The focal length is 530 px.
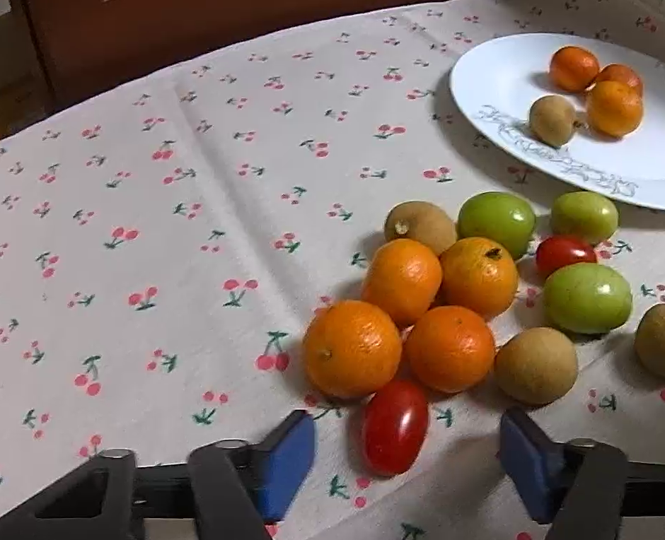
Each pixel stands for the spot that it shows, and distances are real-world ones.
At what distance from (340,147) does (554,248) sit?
0.425 feet

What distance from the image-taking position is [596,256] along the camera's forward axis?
218 millimetres

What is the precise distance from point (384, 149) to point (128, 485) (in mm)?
228

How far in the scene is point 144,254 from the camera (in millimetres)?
236

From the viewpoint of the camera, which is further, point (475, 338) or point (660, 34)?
point (660, 34)

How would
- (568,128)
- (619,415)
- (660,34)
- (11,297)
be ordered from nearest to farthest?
(619,415) < (11,297) < (568,128) < (660,34)

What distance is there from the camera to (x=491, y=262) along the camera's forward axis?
18.6 centimetres

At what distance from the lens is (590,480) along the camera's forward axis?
0.081m

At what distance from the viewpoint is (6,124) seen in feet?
1.516

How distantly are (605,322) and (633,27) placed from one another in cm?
30.7

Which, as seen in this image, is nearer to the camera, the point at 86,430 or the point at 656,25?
the point at 86,430

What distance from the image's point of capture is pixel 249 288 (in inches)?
8.56

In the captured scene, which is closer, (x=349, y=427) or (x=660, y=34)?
(x=349, y=427)

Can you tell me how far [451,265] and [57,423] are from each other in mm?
164

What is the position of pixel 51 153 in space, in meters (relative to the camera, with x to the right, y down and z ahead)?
(-0.184, -0.076, 0.301)

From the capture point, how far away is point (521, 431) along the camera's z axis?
0.120m

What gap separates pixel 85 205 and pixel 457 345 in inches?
8.28

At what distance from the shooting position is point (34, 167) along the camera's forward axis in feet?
0.964

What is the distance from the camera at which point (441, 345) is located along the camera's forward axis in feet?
0.546

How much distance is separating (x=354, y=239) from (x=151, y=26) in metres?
0.256

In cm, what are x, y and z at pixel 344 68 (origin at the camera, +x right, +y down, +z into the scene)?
(0.5, -13.6, 33.9)

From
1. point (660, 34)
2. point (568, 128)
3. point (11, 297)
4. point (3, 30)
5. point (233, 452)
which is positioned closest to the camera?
point (233, 452)

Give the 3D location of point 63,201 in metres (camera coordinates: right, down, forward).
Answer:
(-0.153, -0.039, 0.268)
